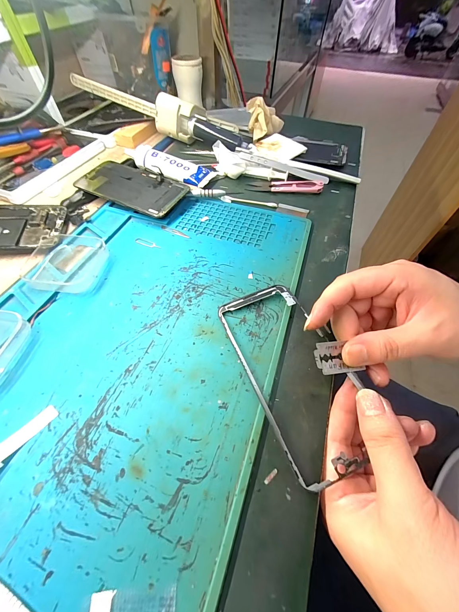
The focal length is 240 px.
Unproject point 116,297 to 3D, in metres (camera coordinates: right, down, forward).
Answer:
(-0.104, -0.008, 0.224)

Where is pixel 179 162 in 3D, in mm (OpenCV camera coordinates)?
(-69, -199, 336)

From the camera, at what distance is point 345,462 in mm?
148

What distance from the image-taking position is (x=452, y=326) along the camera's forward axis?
160 mm

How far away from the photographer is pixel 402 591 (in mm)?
105

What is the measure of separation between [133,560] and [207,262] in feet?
0.719

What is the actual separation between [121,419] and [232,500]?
0.282 ft

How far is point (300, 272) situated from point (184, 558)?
22.6cm

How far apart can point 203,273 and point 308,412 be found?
152 mm

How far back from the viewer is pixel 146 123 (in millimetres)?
417

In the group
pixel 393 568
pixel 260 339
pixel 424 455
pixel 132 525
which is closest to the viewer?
pixel 393 568

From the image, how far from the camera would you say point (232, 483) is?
0.476 ft

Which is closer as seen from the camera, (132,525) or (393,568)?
(393,568)

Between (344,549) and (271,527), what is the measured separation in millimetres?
40

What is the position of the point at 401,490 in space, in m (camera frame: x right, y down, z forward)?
(0.084, 0.090, 0.118)

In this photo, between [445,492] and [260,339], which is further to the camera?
[445,492]

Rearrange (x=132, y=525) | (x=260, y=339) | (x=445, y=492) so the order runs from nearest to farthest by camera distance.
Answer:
(x=132, y=525) → (x=260, y=339) → (x=445, y=492)

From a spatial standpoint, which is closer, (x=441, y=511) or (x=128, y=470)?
(x=441, y=511)

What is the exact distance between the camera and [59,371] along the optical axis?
18.3cm

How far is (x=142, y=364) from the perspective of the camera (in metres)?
0.187

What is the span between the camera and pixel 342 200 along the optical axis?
0.321 metres

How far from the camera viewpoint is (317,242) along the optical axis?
0.897 feet

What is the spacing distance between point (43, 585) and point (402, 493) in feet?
0.596
